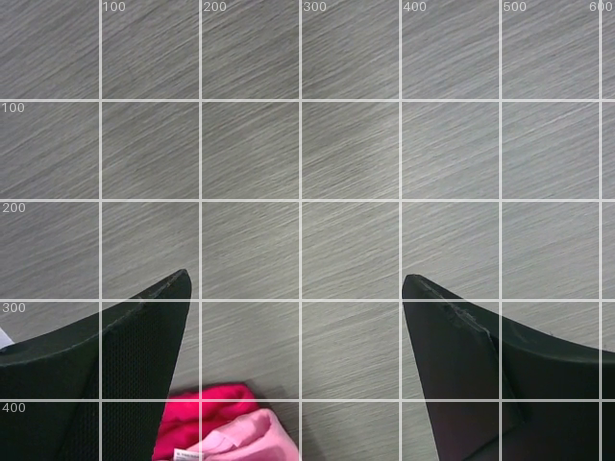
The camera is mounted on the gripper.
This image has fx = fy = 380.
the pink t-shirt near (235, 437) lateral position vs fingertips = 65 millimeters left
